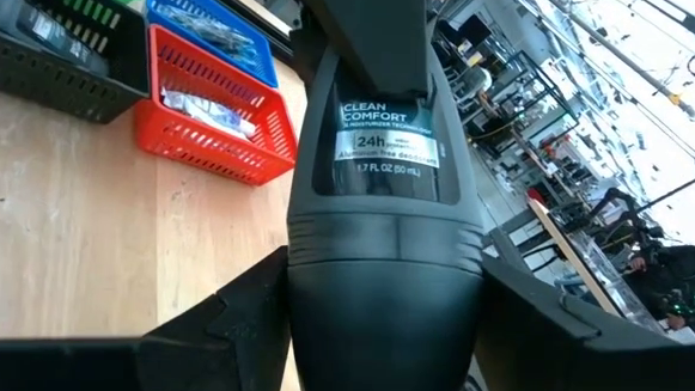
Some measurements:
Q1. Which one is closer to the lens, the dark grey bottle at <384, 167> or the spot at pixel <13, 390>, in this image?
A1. the spot at pixel <13, 390>

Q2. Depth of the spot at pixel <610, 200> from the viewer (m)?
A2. 2.448 m

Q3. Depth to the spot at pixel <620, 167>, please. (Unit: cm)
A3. 400.7 cm

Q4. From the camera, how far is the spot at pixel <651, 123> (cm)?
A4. 389.8 cm

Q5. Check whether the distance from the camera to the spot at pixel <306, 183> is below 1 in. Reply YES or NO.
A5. NO

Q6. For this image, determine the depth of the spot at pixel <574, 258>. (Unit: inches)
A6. 80.8 in

